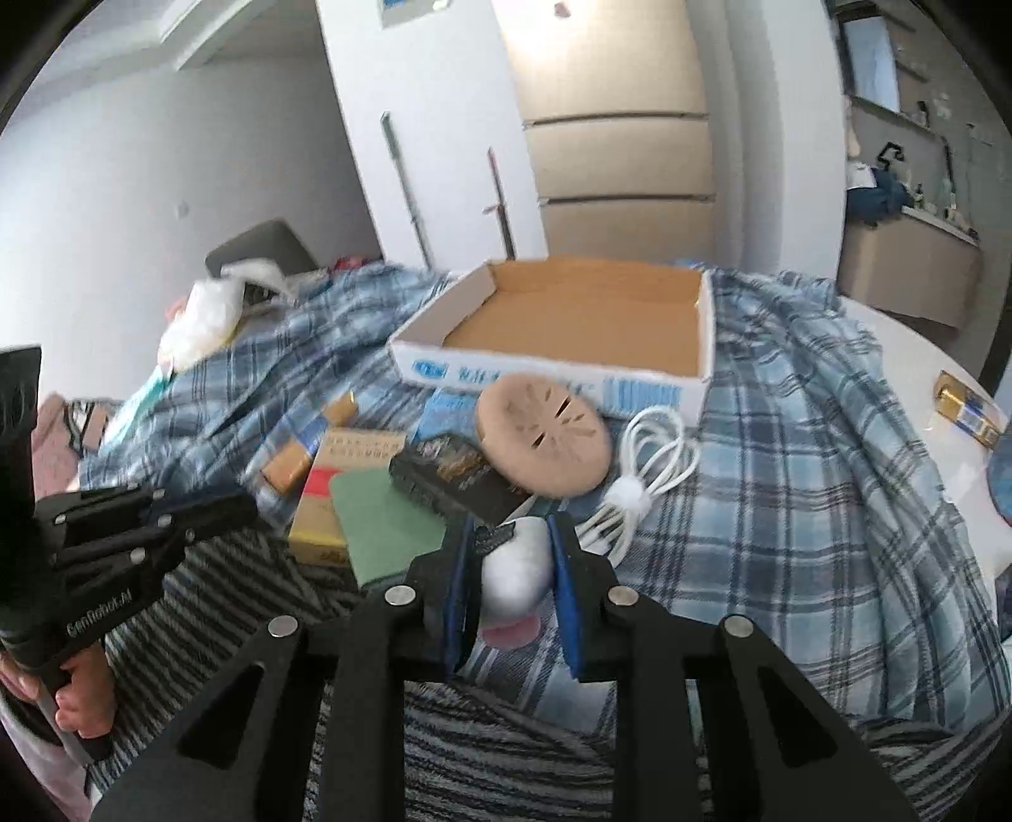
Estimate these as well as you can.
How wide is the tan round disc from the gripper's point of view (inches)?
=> Approx. 3.0 inches
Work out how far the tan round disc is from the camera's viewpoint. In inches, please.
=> Approx. 8.0 inches
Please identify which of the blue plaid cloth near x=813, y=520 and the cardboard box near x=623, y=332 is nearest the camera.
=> The blue plaid cloth
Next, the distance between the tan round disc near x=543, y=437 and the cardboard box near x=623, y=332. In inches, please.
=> Approx. 6.9 inches
